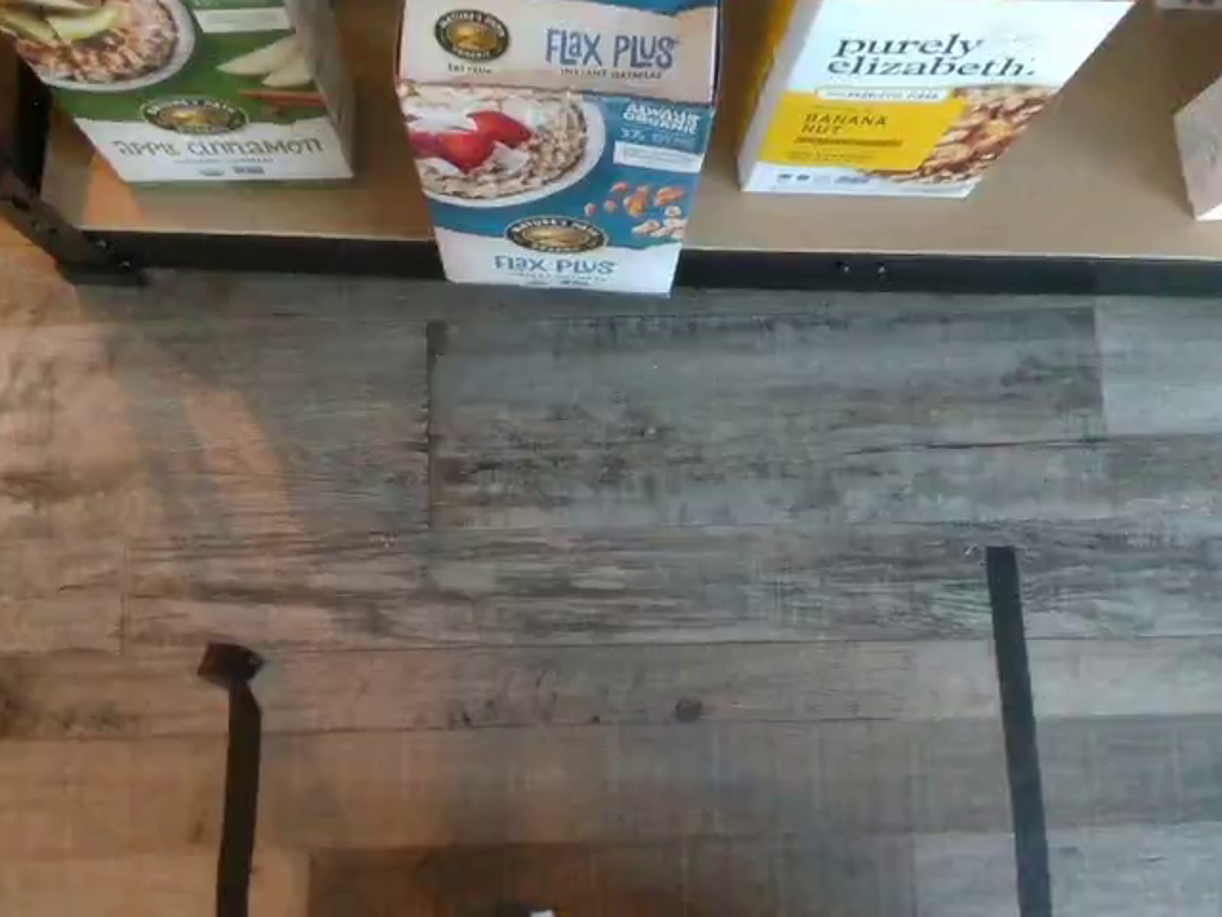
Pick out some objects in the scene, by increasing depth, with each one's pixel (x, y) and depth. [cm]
- blue oatmeal box: [554, 142]; 48.9 cm
- green oatmeal box: [167, 90]; 54.3 cm
- white yellow cereal box: [919, 98]; 54.5 cm
- wooden shelf: [1096, 176]; 68.0 cm
- black tape strip: [230, 667]; 68.6 cm
- black tape strip: [1003, 575]; 71.4 cm

